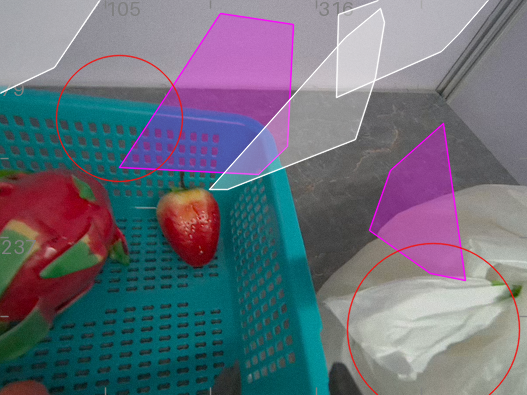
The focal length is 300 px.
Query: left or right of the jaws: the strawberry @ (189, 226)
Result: left
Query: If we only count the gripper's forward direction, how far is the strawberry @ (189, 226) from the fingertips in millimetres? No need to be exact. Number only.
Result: 190
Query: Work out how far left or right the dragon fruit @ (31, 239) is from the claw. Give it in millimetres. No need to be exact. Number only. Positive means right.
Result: -157
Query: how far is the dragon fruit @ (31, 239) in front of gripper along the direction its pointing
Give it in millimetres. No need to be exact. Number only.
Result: 104
